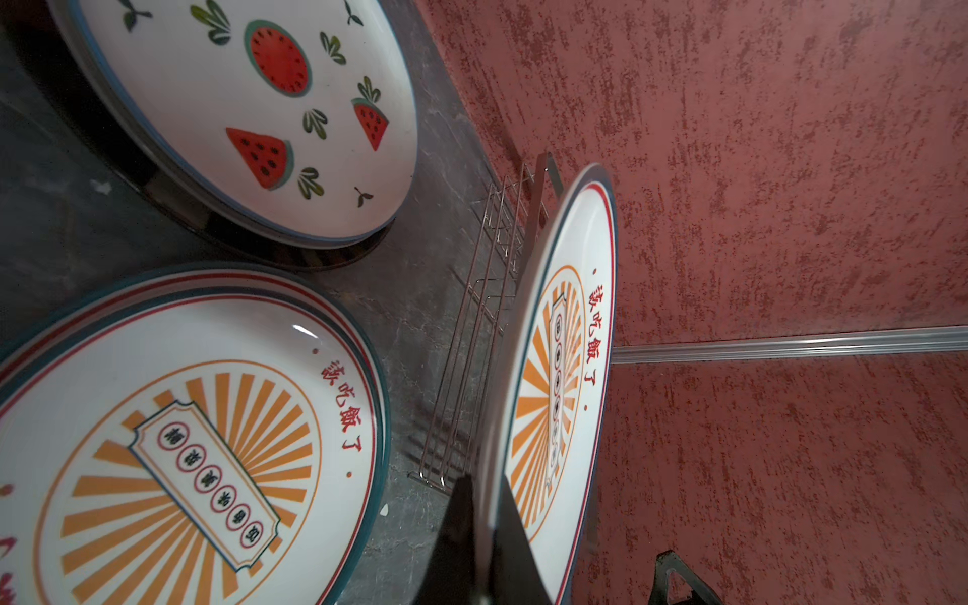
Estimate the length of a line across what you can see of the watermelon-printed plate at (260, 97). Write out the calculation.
Actual span: about 19.7 cm
Edge pixels: (121, 124), (416, 124)
Apparent span = 416 - 121 = 295 px
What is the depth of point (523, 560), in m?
0.066
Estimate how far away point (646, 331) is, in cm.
87.3
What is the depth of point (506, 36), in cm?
44.2
